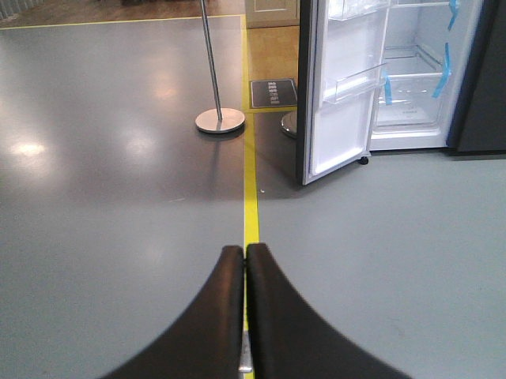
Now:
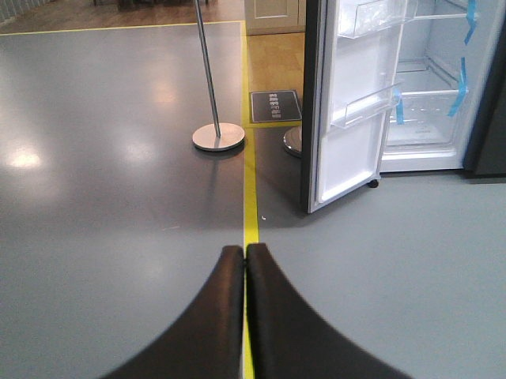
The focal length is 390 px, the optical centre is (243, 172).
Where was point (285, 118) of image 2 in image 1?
[283, 104]
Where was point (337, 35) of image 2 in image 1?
[327, 18]
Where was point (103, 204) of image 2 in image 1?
[113, 180]
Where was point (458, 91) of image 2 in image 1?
[442, 73]
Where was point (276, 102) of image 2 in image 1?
[274, 89]
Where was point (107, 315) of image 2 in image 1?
[120, 272]
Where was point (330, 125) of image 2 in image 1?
[322, 102]
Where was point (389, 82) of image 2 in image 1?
[377, 63]
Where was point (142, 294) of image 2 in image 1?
[152, 255]
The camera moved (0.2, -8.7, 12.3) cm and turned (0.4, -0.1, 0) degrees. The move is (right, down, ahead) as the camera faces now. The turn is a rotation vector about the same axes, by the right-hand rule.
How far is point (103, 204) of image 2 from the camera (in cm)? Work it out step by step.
Same point in image 1: (113, 180)
Lens distortion: small
Without the rotation = (113, 180) rotated by (-0.4, 0.1, 0) degrees = (114, 183)
Shift in y = 183 - 204 = -21 px
Pixels from centre = 183 - 172 = 11 px
Depth = (focal length * move down - pixels from centre * move ahead) / shift = (390 * (-8.7) - 11 * 12.3) / (-21) = (-3393 - 135.3) / (-21) = -3528.3 / (-21) = 168.0 cm
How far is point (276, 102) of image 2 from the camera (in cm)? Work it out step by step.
Same point in image 1: (274, 89)
Lens distortion: small
Without the rotation = (274, 89) rotated by (-0.4, 0.1, 0) degrees = (275, 92)
Shift in y = 92 - 102 = -10 px
Pixels from centre = 92 - 172 = -80 px
Depth = (focal length * move down - pixels from centre * move ahead) / shift = (390 * (-8.7) - (-80) * 12.3) / (-10) = (-3393 - (-984)) / (-10) = -2409 / (-10) = 240.9 cm
